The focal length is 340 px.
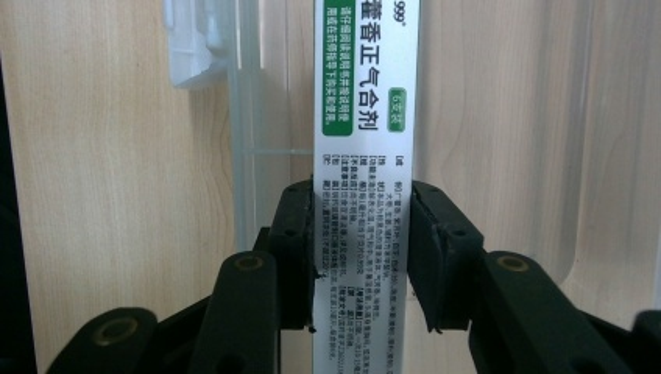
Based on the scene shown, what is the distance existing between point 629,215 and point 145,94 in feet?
0.973

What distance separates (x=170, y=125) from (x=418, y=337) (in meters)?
0.196

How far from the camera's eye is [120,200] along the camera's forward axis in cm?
19.7

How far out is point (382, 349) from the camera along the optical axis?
99 millimetres

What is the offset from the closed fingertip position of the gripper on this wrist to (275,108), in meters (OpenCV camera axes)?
(-0.040, -0.051, 0.081)

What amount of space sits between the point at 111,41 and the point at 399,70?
0.179 meters

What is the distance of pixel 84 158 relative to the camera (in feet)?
0.635

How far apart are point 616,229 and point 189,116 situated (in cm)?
26.6

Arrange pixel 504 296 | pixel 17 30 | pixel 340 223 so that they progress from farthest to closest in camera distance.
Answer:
1. pixel 17 30
2. pixel 340 223
3. pixel 504 296

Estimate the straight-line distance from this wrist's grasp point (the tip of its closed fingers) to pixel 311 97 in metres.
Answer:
0.101

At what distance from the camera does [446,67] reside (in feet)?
0.633

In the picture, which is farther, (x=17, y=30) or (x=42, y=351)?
(x=42, y=351)

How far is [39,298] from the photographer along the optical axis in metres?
0.203

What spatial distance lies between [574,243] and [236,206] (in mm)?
207

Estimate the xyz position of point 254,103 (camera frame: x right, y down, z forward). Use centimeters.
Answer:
(-4.2, -4.7, 19.2)

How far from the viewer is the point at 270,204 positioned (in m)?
0.199

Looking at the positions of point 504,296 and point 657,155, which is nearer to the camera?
point 504,296

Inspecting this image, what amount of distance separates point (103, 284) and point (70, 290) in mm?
20

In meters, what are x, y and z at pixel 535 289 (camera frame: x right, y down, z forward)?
(0.038, 0.019, 0.062)

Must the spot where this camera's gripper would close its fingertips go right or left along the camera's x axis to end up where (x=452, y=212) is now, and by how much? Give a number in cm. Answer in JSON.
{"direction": "right", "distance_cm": 2.2}

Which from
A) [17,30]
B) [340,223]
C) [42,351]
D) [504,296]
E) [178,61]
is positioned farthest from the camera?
[42,351]

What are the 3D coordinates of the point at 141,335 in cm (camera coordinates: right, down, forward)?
(-3.1, 2.4, 5.5)

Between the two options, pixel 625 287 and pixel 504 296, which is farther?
pixel 625 287

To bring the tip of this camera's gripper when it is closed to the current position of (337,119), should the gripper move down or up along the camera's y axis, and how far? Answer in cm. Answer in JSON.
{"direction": "up", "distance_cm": 2.4}

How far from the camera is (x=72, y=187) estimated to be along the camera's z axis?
195 mm

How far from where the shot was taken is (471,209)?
20.3 cm

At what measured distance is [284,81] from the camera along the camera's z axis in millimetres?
191
